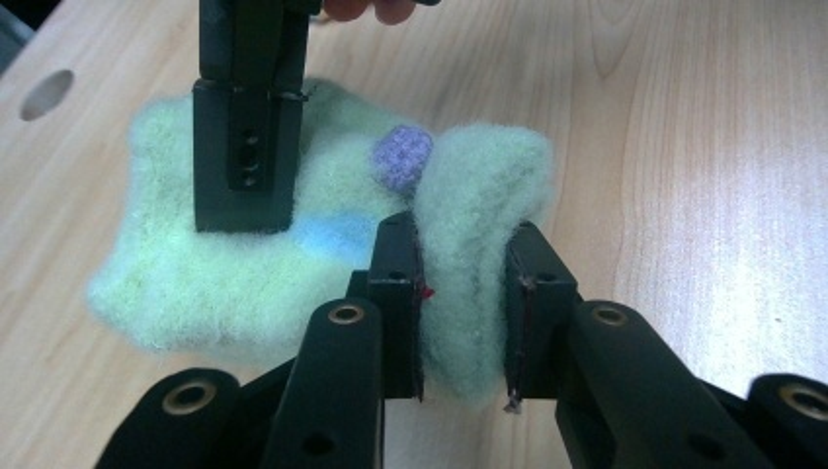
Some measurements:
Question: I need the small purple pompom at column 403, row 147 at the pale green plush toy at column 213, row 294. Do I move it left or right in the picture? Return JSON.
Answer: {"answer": "left"}

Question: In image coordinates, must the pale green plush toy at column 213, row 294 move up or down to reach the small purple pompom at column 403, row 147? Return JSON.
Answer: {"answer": "up"}

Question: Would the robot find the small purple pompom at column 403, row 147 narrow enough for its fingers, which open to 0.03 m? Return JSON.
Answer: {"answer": true}

